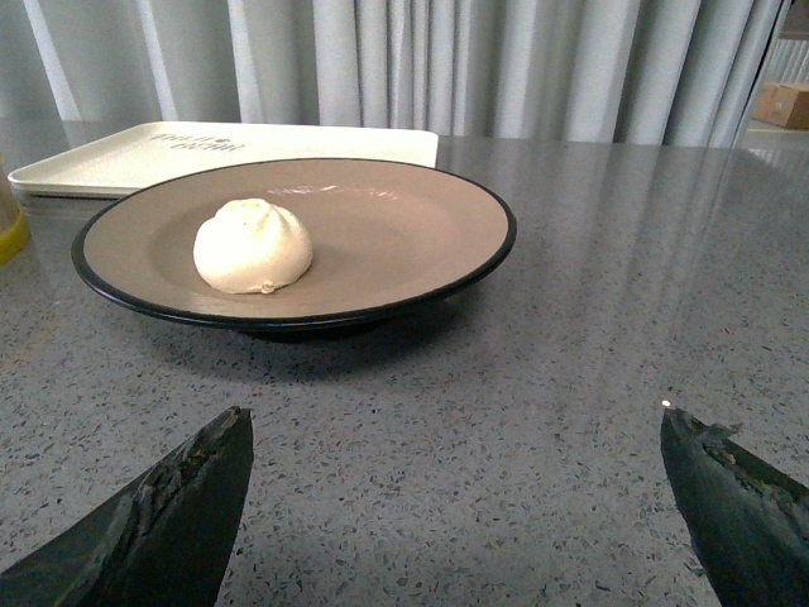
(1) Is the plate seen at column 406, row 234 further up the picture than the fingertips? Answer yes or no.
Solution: yes
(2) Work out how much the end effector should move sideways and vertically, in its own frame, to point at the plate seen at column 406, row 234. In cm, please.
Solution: 0.8 left, then 4.4 down
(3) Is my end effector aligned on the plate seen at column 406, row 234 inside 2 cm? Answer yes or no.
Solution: no
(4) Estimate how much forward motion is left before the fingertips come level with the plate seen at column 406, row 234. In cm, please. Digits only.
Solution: 21.2
